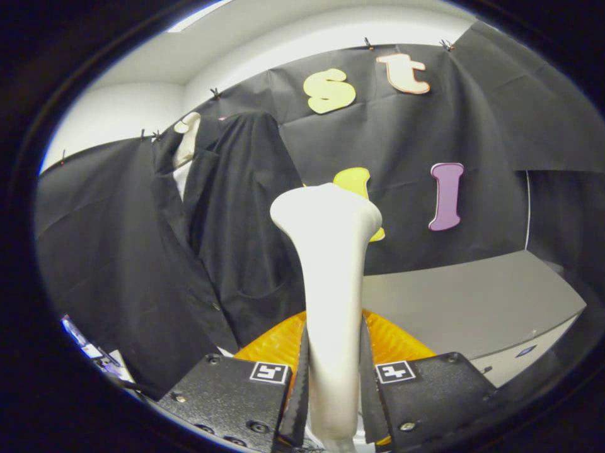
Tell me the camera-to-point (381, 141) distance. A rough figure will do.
About 63cm
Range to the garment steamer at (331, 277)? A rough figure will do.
About 13cm
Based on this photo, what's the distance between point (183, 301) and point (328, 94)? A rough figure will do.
About 97cm
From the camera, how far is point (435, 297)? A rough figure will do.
About 32cm
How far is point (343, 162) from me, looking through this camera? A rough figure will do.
About 70cm
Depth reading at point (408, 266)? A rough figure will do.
About 74cm
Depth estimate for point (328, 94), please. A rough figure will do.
About 66cm
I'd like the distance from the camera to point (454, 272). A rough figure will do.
About 38cm
